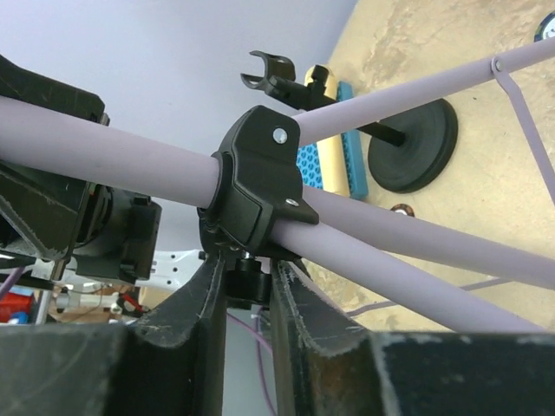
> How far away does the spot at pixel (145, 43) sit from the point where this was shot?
About 23.5 inches.
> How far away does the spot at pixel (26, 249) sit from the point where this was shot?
About 5.7 inches.
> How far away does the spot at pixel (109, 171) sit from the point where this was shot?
About 4.6 inches.
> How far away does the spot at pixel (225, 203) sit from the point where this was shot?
About 5.3 inches.
